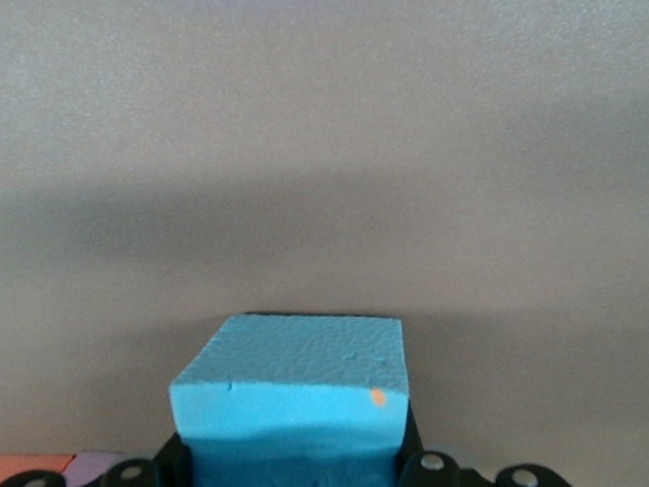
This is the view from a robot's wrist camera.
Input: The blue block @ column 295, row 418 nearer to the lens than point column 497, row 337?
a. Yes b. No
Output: a
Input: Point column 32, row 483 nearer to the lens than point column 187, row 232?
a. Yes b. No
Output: a
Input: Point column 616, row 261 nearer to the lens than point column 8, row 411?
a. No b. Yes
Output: b
